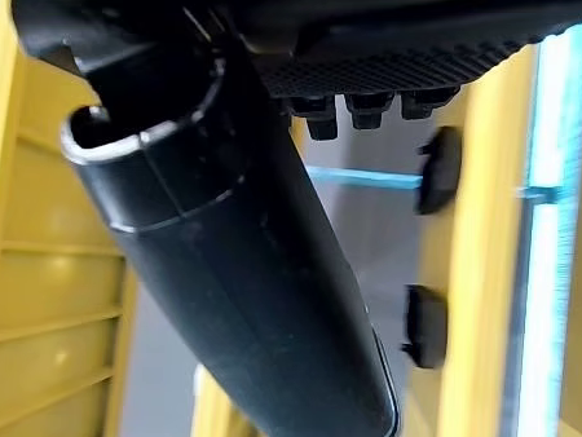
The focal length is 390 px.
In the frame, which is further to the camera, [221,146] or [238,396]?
[238,396]

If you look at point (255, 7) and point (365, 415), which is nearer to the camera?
point (255, 7)

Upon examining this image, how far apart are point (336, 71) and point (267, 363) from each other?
56mm

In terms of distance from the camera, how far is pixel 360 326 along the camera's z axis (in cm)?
8.1

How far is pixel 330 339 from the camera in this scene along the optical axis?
75mm

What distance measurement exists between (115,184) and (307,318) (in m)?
0.038

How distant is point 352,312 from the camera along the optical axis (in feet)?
0.257

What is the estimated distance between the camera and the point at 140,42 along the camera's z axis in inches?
2.23

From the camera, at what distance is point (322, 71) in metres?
0.070

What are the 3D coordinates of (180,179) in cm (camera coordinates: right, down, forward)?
(-1.5, -0.5, 5.6)

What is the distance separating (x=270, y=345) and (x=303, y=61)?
50mm

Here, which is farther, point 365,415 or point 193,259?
point 365,415

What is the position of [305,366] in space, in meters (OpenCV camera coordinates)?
(0.003, 0.029, 0.075)

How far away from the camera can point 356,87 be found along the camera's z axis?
0.265 ft

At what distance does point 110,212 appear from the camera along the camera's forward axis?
2.46 inches

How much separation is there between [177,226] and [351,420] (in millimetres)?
60

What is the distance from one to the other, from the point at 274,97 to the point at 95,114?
0.037 metres

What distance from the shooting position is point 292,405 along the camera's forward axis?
8.0 cm

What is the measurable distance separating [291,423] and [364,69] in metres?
0.073

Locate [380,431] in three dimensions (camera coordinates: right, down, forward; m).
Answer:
(0.022, 0.052, 0.092)

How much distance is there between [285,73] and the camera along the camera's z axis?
0.070m
